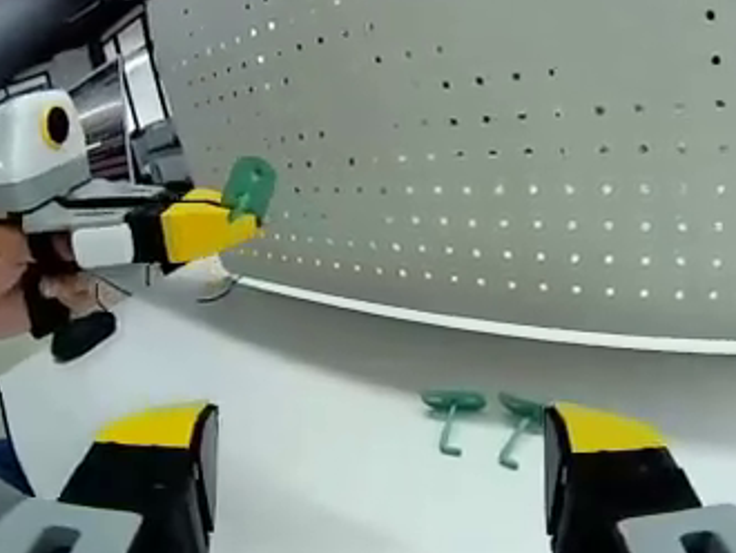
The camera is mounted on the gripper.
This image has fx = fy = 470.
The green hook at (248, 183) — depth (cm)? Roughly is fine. 23
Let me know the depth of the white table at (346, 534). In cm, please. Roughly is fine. 25
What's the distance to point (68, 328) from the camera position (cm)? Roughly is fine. 50
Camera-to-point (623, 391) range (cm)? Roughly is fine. 29
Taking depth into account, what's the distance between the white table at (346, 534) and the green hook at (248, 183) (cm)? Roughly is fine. 21
